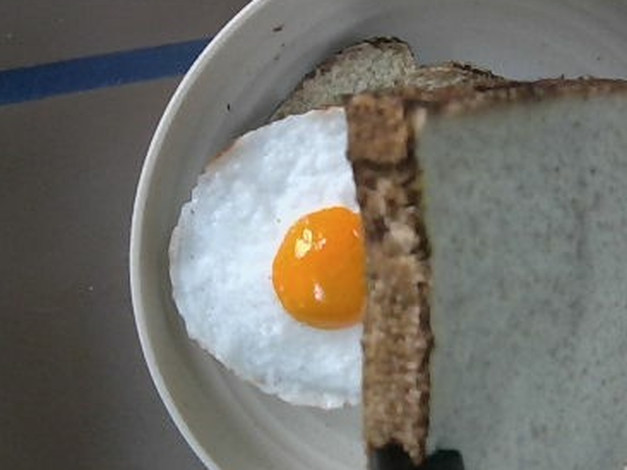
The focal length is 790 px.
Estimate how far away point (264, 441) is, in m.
0.252
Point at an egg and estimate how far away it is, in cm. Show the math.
Position in the image: (268, 253)
Edge pixels: (259, 129), (272, 393)
Size in the image = √((272 − 259)² + (393 − 129)²) = 264 px
True size ≈ 7.9 cm
Distance = focal length × true size ÷ size in the image = 790 × 7.9 ÷ 264 = 23.6 cm
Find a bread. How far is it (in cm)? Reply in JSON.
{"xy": [511, 198], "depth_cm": 14.7}
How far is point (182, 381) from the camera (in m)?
0.237
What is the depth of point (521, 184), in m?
0.148
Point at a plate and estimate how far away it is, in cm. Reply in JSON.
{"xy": [526, 0], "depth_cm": 23.6}
